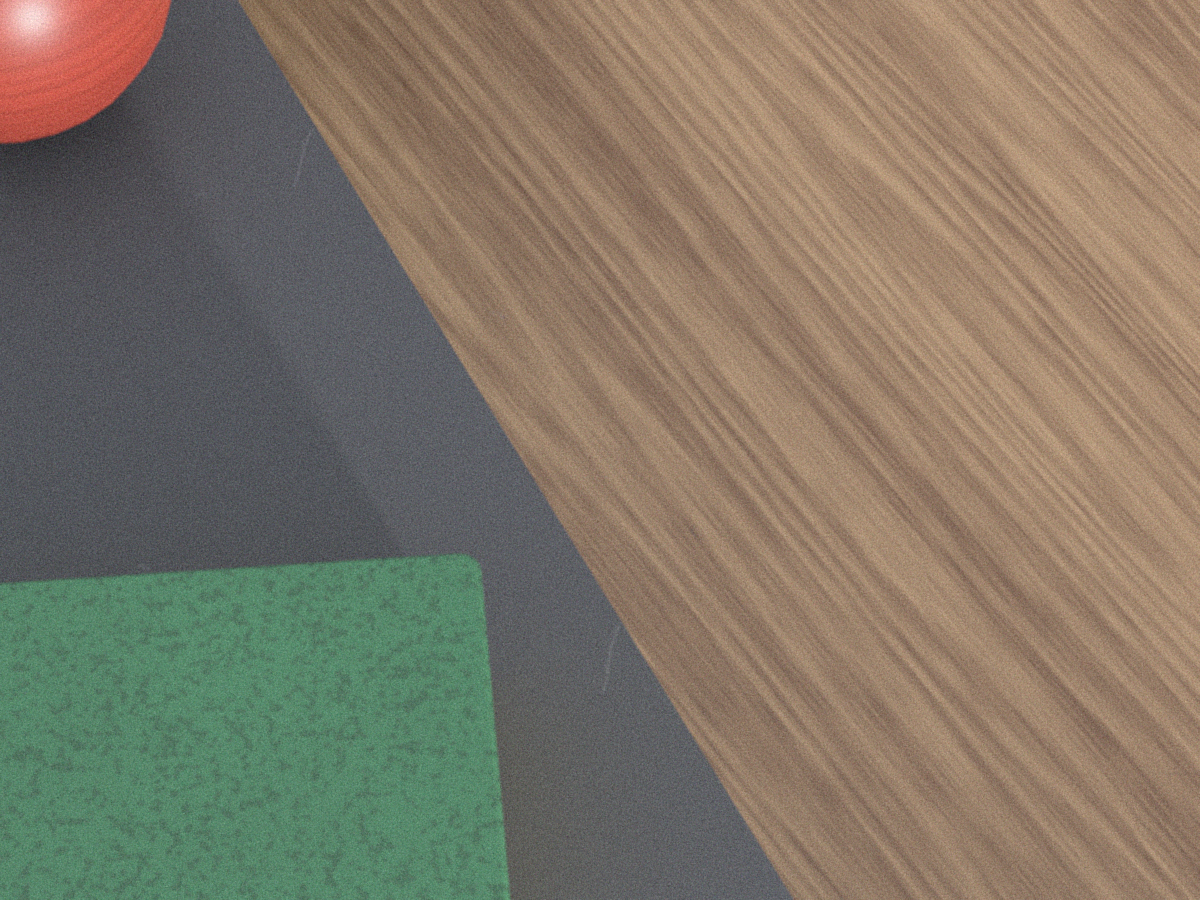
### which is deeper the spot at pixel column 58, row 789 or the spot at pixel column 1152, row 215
spot at pixel column 1152, row 215

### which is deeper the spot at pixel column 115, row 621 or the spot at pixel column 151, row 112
spot at pixel column 151, row 112

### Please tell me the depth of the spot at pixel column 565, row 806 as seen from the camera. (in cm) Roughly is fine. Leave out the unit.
77

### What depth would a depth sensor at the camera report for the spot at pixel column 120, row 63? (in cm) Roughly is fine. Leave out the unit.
82

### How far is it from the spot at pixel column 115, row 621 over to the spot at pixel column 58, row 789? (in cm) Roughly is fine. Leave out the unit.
3

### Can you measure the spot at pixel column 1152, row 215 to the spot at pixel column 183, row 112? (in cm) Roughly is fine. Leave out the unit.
30

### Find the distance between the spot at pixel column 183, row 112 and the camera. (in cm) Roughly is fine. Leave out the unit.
86

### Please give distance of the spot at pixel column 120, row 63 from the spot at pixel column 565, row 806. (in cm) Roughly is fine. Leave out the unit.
17

